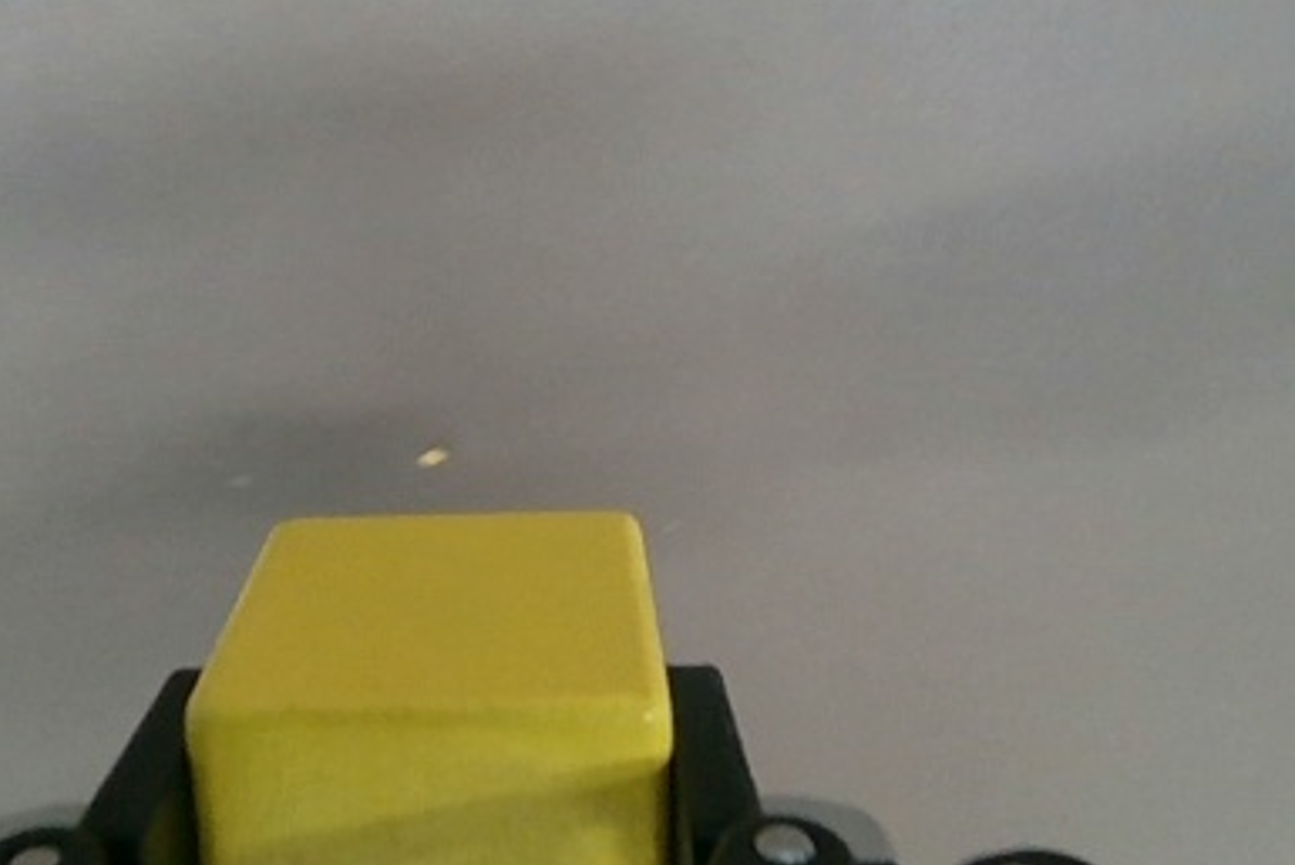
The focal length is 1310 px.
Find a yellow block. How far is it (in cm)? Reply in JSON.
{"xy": [428, 721], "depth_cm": 13.0}
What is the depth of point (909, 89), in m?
0.268
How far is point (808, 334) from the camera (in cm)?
28.4
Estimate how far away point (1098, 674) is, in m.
0.302
